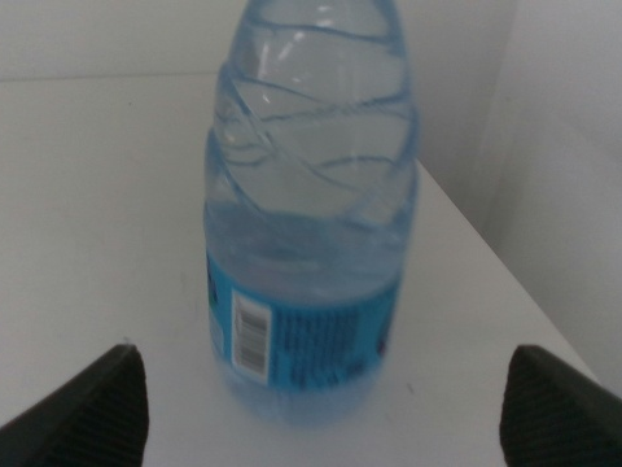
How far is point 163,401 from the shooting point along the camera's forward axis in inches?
8.23

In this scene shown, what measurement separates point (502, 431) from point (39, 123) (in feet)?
1.11

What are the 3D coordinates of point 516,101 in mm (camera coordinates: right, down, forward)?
(174, -112, 504)

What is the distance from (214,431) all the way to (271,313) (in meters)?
0.06

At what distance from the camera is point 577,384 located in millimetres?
98

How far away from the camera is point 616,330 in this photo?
41.4cm

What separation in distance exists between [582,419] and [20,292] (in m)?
0.23

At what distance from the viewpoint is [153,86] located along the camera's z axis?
0.42 metres

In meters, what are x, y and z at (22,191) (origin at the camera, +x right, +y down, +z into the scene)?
(-0.151, -0.022, 0.305)

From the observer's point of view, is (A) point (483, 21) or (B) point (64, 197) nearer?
(B) point (64, 197)

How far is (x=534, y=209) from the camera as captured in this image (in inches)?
19.38

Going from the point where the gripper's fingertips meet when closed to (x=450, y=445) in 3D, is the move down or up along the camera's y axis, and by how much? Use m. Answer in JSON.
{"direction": "down", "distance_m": 0.044}

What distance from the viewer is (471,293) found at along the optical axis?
0.28 metres

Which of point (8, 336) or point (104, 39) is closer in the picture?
point (8, 336)

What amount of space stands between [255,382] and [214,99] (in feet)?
0.88

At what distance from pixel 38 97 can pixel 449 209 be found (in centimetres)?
28.1

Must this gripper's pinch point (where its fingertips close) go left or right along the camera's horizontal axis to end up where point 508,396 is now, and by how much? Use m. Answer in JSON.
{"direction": "right", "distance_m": 0.036}

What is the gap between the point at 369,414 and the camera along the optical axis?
0.706 feet

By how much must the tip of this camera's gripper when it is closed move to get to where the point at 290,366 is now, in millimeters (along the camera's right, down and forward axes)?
(-9, 10, 66)

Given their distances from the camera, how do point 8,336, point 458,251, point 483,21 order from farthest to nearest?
point 483,21 → point 458,251 → point 8,336

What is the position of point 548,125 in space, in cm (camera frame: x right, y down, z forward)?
(18.5, -8.4, 46.5)

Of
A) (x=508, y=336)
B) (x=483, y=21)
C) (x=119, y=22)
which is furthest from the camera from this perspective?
(x=483, y=21)

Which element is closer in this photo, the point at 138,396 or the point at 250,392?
the point at 138,396

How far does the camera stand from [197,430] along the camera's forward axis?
0.20m

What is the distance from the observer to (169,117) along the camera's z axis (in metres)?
0.39

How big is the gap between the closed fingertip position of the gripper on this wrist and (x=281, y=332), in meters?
0.06

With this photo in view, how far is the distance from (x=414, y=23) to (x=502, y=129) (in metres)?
0.12
